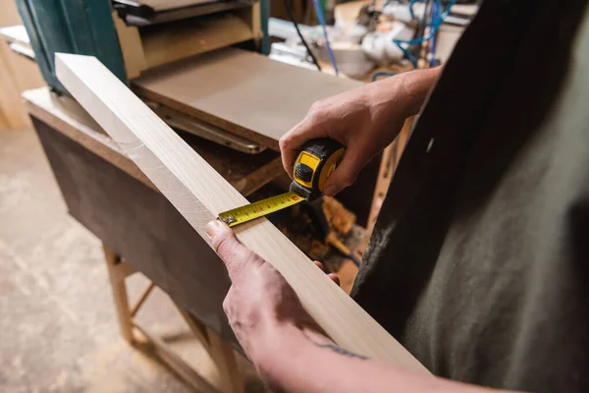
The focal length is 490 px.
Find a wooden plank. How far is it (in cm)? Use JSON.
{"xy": [218, 197], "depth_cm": 59.6}
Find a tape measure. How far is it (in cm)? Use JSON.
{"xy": [301, 184], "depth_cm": 64.5}
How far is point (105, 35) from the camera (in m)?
0.79
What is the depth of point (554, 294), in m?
0.38
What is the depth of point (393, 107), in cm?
62.7
